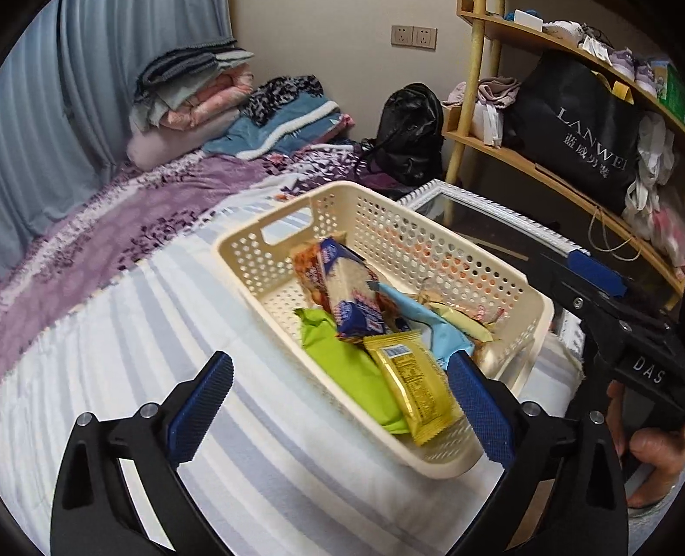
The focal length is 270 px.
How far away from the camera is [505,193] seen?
752mm

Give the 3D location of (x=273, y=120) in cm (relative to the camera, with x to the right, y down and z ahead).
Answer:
(-27.7, -64.0, 92.6)

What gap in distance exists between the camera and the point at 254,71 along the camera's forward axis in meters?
1.11

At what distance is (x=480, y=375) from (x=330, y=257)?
170 mm

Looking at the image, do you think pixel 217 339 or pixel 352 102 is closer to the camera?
pixel 217 339

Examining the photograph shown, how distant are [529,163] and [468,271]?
44.1 centimetres

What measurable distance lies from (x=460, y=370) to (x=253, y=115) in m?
1.16

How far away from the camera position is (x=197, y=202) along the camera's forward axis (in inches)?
27.56

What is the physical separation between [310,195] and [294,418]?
0.25 metres

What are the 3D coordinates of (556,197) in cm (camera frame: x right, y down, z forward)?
(68.5, -25.7, 62.0)

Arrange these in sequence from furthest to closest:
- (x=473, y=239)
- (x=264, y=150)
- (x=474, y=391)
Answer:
(x=264, y=150) → (x=473, y=239) → (x=474, y=391)

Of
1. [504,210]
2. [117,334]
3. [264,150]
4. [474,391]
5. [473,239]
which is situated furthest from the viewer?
[264,150]

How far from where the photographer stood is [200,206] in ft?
2.24

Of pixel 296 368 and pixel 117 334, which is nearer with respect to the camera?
pixel 296 368

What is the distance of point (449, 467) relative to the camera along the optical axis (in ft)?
0.36

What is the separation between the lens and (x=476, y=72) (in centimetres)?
39.1

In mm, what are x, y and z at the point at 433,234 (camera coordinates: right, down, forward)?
(96, -45, 267)

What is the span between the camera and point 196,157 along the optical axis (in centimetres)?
94.5

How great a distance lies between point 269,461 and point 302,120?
1092 mm

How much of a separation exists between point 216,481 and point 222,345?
0.16 meters

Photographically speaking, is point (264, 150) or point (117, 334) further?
point (264, 150)

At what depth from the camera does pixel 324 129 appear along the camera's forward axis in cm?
96.7

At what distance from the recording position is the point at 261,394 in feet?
0.80
